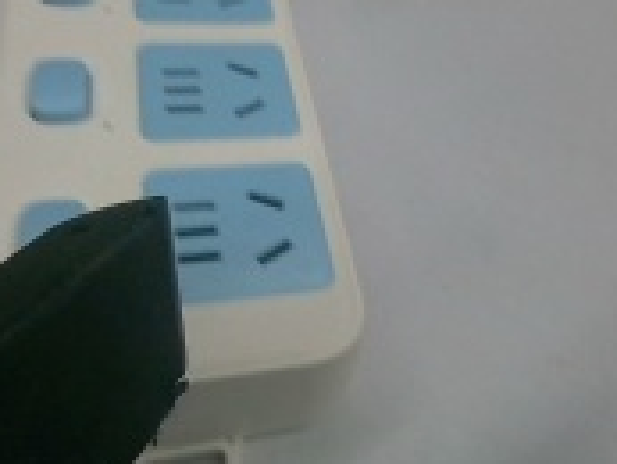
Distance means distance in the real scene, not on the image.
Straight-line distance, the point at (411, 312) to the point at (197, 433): 6 centimetres.
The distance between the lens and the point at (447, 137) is 23 centimetres.
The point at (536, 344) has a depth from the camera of 18 centimetres.
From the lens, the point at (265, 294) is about 15 centimetres away.
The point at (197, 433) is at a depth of 16 centimetres.
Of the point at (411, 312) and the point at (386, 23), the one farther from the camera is the point at (386, 23).
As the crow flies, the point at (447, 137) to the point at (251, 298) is 10 centimetres.
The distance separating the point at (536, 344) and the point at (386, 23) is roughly 13 centimetres.
